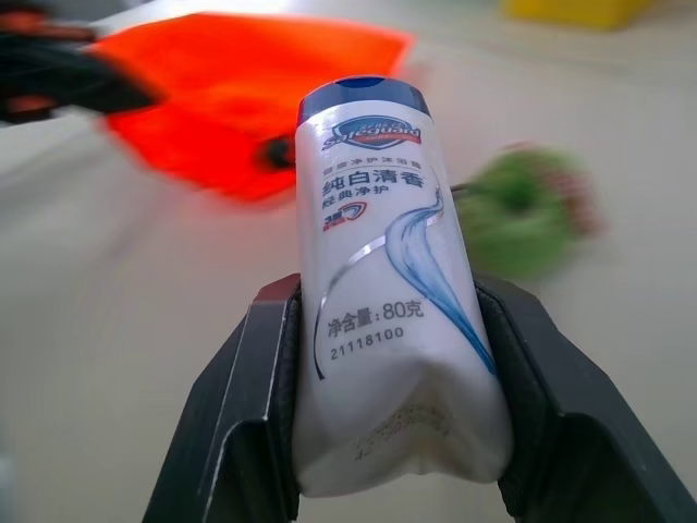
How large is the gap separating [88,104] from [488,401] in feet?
0.743

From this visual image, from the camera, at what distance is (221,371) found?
0.064m

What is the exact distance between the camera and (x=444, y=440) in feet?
0.211

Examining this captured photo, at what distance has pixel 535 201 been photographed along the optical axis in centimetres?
17.8

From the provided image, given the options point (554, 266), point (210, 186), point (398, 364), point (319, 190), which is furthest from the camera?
point (210, 186)

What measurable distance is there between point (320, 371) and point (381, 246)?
2.3 centimetres

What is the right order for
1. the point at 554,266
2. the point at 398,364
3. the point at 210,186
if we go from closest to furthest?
the point at 398,364, the point at 554,266, the point at 210,186

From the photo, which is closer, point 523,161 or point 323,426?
point 323,426

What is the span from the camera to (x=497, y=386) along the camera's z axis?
6.5 cm

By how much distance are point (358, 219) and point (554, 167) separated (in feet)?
0.458

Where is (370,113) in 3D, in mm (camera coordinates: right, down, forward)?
(6, -33, 96)

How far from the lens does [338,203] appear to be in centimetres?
8.3

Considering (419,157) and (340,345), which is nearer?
(340,345)

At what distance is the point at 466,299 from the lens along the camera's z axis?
0.234 feet

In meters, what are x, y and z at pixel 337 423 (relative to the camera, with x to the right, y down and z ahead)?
(-0.001, 0.023, 0.061)

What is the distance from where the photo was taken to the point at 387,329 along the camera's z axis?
64 mm

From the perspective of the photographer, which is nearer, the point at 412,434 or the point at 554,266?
the point at 412,434

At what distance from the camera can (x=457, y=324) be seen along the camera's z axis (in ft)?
0.216

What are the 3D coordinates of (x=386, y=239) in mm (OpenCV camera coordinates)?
(7, -4, 74)

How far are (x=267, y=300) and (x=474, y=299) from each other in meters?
0.037

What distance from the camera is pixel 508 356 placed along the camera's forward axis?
0.066 m
